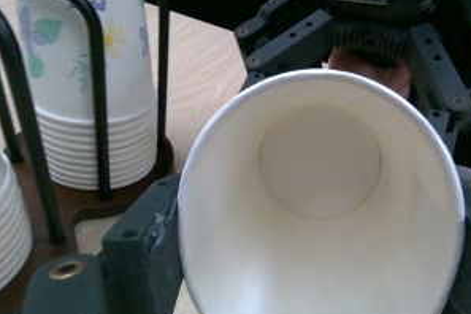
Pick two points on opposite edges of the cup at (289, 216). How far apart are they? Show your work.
Physical size: about 6.4 cm
Opposite edges: (179, 216), (463, 216)
Apparent size = 463 - 179 = 284 px
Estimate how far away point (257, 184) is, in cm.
12.9
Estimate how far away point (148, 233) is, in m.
0.069
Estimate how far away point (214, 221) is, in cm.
9.3
